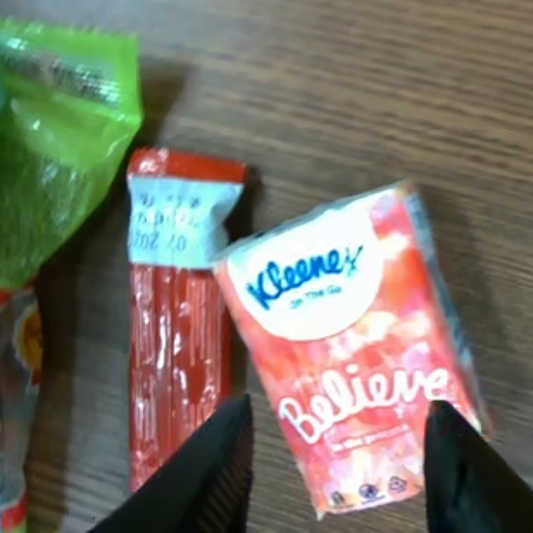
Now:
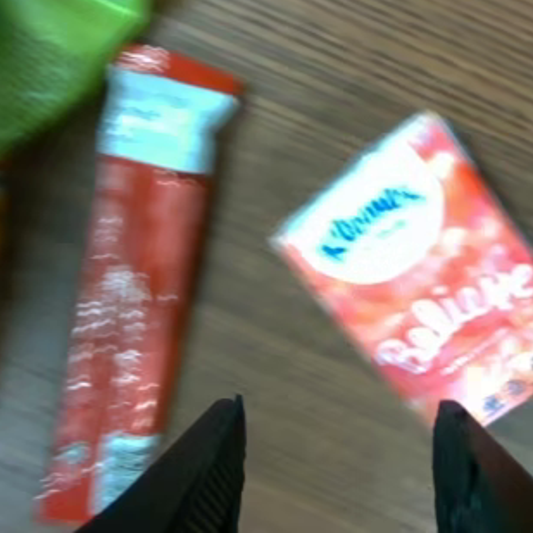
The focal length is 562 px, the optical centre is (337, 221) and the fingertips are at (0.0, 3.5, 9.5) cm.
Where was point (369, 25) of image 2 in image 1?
[370, 87]
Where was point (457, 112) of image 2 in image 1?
[476, 160]
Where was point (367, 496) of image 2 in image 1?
out of view
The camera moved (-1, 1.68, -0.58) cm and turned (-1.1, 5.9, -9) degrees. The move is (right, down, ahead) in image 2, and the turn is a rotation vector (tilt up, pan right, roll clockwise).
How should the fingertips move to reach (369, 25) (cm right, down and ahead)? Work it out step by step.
In image 1: (370, 87)
Lens distortion: small
Corrected for the turn = (370, 87) rotated by (1.1, -5.9, 9) degrees = (334, 78)
Disparity in y = 78 - 25 = 53 px
Pixels from centre = 78 - 221 = -143 px
Depth = (focal length * move down - pixels from centre * move ahead) / disparity = (562 * 1.68 - (-143) * (-0.58)) / 53 = (944.16 - 82.94) / 53 = 861.22 / 53 = 16.2 cm
Right of the camera = (x - centre x) * depth / focal length = (369 - 337) * 16.2 / 562 = 0.9 cm
Down from the camera = (y - centre y) * depth / focal length = (25 - 221) * 16.2 / 562 = -5.6 cm
Offset = (right, down, depth) - fingertips = (0.9, -5.6, 16.2) - (0.0, 3.5, 9.5) = (0.9, -9.1, 6.7) cm
Would the fingertips close on that exact spot? no
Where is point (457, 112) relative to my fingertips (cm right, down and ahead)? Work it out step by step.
In image 1: (476, 160)
Lens distortion: small
Corrected for the turn = (476, 160) rotated by (1.1, -5.9, 9) degrees = (425, 168)
Disparity in y = 168 - 112 = 56 px
Pixels from centre = 168 - 221 = -53 px
Depth = (focal length * move down - pixels from centre * move ahead) / disparity = (562 * 1.68 - (-53) * (-0.58)) / 56 = (944.16 - 30.74) / 56 = 913.42 / 56 = 16.3 cm
Right of the camera = (x - centre x) * depth / focal length = (457 - 337) * 16.3 / 562 = 3.5 cm
Down from the camera = (y - centre y) * depth / focal length = (112 - 221) * 16.3 / 562 = -3.2 cm
Offset = (right, down, depth) - fingertips = (3.5, -3.2, 16.3) - (0.0, 3.5, 9.5) = (3.5, -6.7, 6.8) cm
Would the fingertips close on that exact spot? no
